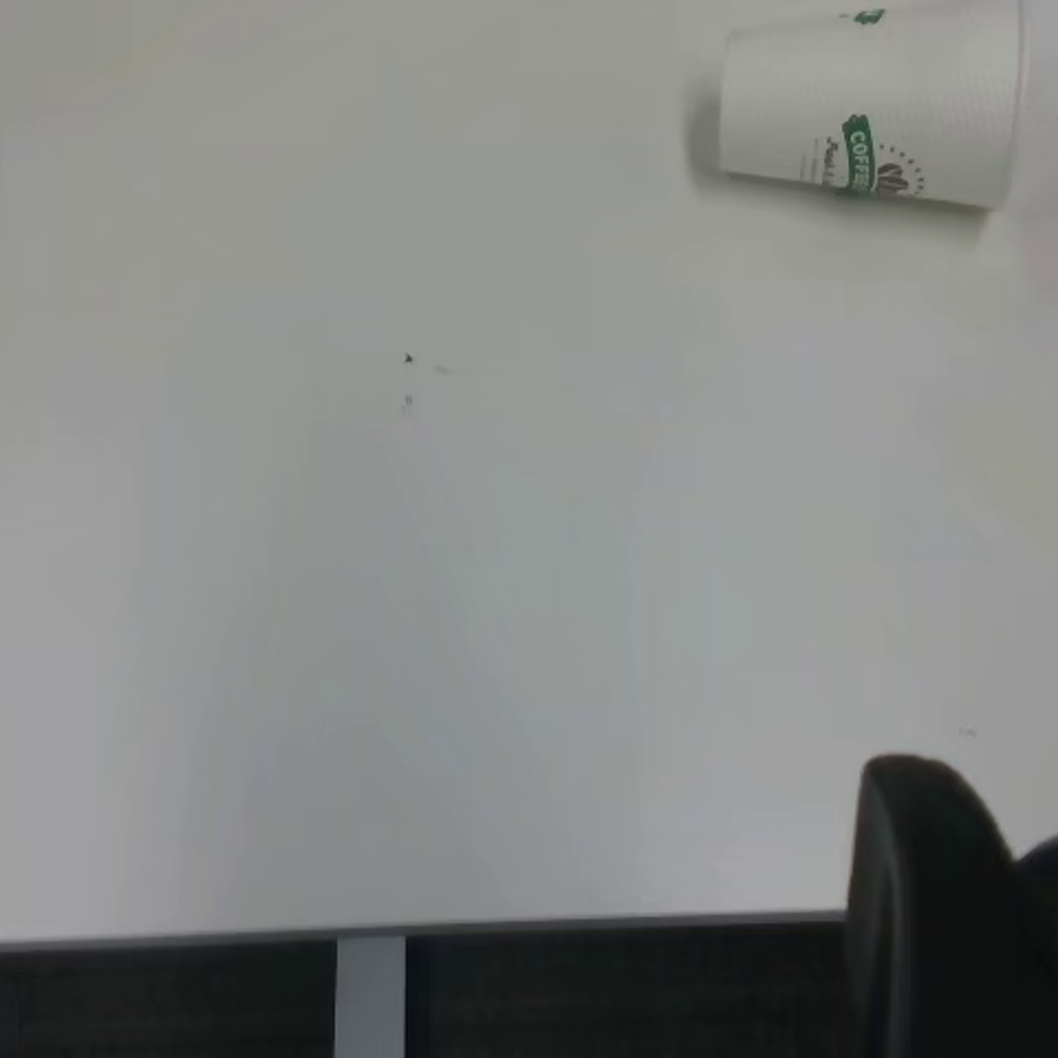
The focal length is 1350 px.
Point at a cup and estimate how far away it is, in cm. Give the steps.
Location: (871, 106)
Opposite edges: (717, 97), (1016, 105)
Apparent size = √((1016 - 717)² + (105 - 97)²) = 299 px
Actual size ≈ 11.7 cm
Distance from the camera = focal length × actual size / apparent size = 1350 × 11.7 / 299 = 52.8 cm
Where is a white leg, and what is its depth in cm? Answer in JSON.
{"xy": [369, 997], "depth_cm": 109.2}
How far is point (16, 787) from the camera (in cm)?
46.3
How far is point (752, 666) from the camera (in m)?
0.484
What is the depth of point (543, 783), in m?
0.464
